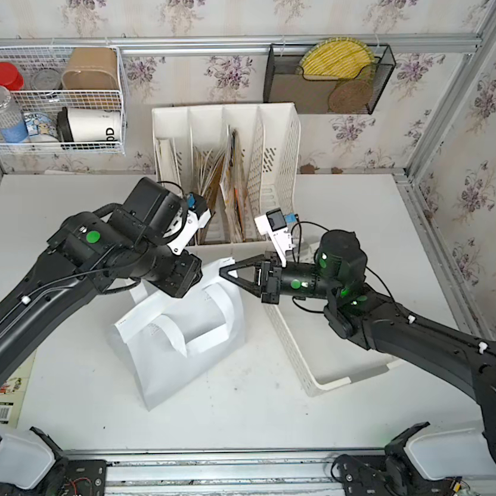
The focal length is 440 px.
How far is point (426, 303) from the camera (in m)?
0.976
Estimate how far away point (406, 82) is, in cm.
107.1
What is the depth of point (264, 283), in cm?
70.7
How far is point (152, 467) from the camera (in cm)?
78.0
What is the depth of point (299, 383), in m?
0.866
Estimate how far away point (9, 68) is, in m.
0.945
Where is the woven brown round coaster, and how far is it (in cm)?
(347, 97), 99.0 cm
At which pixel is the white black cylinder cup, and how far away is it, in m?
(73, 125), 0.936 m
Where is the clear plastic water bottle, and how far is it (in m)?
(9, 123), 0.924 m
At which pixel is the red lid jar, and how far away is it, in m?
(6, 74), 0.933 m
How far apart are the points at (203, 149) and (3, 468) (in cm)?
76.2
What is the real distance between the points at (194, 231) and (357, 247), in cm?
24.2
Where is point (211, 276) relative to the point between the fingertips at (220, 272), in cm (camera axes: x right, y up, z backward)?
-1.4, -0.6, 0.6
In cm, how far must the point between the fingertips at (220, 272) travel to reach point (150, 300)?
13.1
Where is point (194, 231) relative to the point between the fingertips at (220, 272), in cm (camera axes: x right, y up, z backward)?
-4.5, 7.4, 10.0
